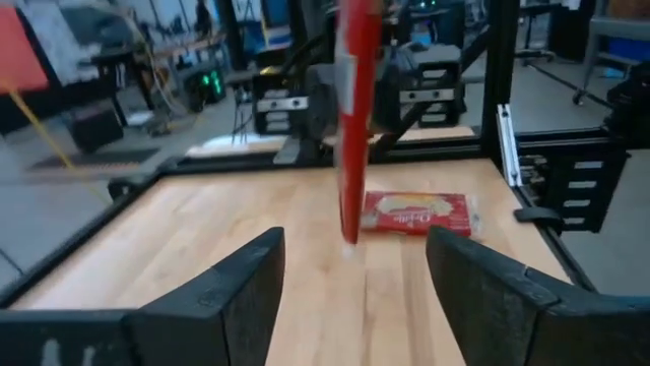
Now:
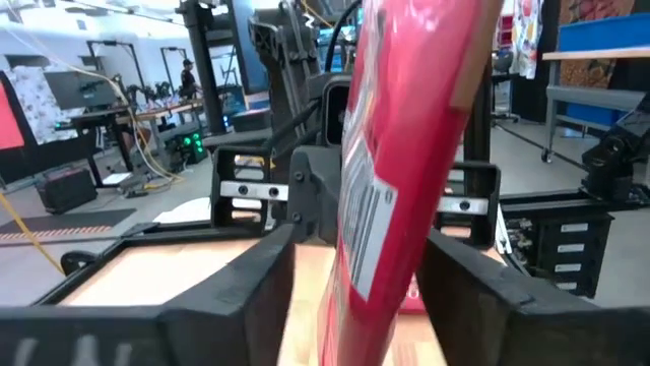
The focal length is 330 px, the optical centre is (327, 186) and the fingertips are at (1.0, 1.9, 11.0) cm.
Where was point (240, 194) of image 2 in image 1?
[272, 109]
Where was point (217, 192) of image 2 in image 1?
[255, 110]
